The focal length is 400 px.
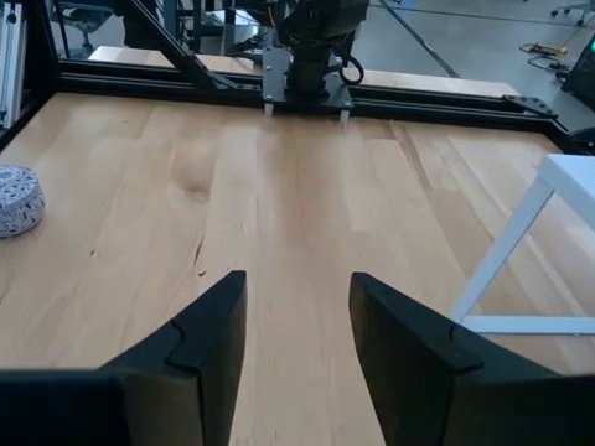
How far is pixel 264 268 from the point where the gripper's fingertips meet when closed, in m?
0.236

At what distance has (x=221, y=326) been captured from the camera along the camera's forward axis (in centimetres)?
7.1

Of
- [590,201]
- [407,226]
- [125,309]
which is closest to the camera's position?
[590,201]

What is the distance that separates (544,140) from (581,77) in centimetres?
332.8

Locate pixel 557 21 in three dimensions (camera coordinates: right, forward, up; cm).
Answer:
(297.1, 483.6, 231.4)

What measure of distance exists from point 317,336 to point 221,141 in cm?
28.1

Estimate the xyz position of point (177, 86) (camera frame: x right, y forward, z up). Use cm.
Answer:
(-16.5, 54.3, 18.9)

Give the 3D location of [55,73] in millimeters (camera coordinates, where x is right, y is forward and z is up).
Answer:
(-325, 512, 201)

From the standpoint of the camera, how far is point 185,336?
67 mm

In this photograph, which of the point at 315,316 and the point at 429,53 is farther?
the point at 429,53

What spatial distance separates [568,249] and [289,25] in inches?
15.99

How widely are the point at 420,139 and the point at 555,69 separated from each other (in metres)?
3.897

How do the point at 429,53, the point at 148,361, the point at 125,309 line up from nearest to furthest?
the point at 148,361 < the point at 125,309 < the point at 429,53

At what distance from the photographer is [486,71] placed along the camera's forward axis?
11.153ft

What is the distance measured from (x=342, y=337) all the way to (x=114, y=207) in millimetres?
240

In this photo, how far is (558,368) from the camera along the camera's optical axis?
1.029 feet

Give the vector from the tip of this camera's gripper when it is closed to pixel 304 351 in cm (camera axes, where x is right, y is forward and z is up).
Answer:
(0.3, 18.0, -7.4)

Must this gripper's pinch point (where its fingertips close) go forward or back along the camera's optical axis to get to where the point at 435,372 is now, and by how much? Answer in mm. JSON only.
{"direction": "back", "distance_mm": 44}

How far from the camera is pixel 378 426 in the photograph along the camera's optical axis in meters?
0.258

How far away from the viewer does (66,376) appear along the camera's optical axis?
0.033 metres

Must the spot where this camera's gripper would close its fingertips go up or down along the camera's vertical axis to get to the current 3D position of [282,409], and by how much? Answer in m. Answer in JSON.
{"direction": "down", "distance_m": 0.101}

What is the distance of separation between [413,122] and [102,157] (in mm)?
425

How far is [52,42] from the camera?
49.5cm

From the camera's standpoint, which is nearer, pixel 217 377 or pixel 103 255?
pixel 217 377

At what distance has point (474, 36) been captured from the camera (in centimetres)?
412.7

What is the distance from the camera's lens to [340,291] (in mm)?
336

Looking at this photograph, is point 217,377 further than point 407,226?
No
